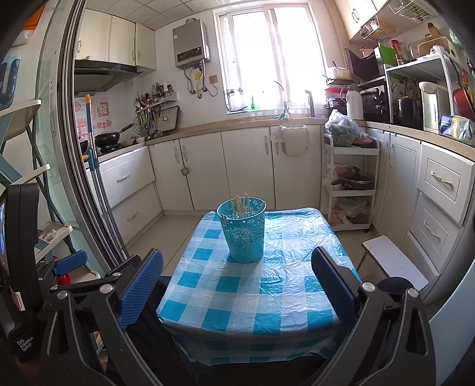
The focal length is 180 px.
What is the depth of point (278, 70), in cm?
147.1
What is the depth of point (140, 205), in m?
1.447
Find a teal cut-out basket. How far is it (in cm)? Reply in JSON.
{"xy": [243, 233], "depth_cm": 45.1}
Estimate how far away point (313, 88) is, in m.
1.476
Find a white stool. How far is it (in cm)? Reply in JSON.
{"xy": [386, 255], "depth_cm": 57.0}
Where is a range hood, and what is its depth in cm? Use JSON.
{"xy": [103, 78], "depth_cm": 103.8}
